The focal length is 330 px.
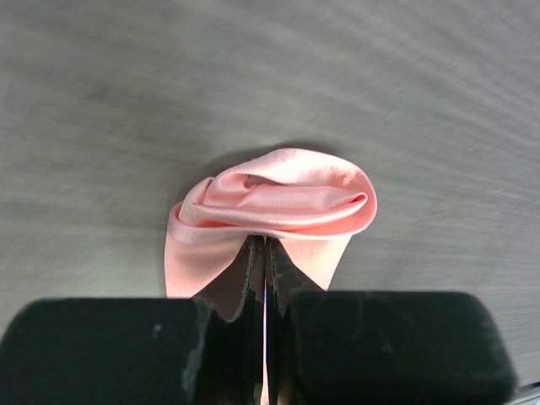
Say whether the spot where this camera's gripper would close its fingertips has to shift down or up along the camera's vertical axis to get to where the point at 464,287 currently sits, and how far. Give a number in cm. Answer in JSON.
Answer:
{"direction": "down", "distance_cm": 4.9}

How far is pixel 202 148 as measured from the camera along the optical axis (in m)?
0.125

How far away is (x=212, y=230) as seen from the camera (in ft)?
0.451

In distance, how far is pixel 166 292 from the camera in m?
0.152

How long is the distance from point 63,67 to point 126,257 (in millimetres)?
73

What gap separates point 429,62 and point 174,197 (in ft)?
0.409

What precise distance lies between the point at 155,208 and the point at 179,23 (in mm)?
66

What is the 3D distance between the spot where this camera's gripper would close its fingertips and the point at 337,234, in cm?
3.7

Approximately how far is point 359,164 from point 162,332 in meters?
0.142

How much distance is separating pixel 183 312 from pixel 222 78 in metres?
0.099

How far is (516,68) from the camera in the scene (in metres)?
0.168

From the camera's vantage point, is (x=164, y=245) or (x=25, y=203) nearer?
(x=25, y=203)

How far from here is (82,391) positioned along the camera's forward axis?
2.8 cm

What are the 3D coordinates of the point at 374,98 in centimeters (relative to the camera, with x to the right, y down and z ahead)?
(4.5, -4.6, 14.4)

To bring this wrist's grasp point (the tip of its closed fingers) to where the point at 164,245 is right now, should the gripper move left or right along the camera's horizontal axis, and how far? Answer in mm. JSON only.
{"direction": "left", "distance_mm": 42}

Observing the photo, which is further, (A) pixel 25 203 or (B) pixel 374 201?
(B) pixel 374 201

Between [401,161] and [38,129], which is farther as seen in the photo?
[401,161]

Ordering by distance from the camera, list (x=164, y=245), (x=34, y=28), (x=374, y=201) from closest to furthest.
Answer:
(x=34, y=28) < (x=164, y=245) < (x=374, y=201)

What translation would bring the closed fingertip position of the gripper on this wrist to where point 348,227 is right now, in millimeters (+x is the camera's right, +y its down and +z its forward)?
(41, -7, 11)

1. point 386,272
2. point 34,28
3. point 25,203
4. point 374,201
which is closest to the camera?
point 34,28

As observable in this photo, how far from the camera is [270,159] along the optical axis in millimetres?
136

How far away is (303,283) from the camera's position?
90 millimetres

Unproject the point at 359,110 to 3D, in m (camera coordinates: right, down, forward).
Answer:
(0.039, -0.041, 0.144)

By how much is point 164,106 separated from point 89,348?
96 mm

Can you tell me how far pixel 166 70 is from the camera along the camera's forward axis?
107 mm

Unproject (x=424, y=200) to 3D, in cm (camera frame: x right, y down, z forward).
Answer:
(9.0, -0.2, 19.2)

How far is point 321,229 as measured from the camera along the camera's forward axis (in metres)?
0.157
